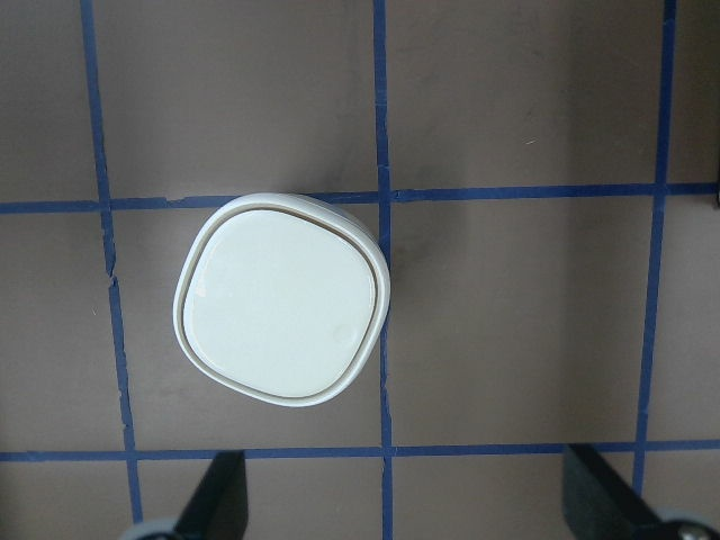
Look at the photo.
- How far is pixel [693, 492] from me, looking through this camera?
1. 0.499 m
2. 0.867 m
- 1
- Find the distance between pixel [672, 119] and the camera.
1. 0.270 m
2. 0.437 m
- 2
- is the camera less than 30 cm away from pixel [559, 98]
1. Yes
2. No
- 2
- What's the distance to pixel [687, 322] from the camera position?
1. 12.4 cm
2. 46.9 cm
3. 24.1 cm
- 2
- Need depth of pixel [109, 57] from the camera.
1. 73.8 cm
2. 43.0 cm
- 2
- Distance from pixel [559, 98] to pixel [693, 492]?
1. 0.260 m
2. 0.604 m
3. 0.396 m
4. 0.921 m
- 3
